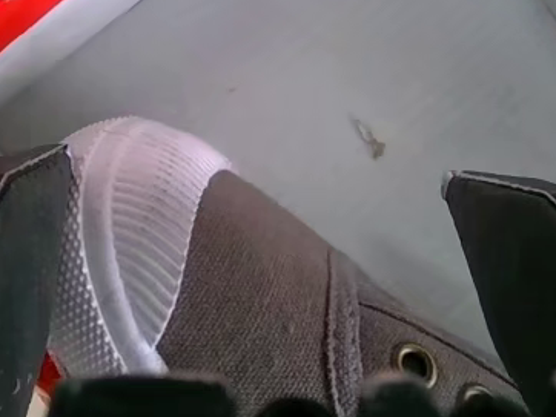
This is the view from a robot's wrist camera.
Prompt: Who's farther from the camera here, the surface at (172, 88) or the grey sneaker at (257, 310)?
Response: surface at (172, 88)

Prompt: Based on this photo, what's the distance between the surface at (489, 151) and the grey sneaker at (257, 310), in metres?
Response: 0.108

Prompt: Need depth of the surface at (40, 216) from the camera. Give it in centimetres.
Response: 8.5

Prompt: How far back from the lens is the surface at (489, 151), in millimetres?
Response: 181

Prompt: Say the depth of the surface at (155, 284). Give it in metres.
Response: 0.095

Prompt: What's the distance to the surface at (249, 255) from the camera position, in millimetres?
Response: 108

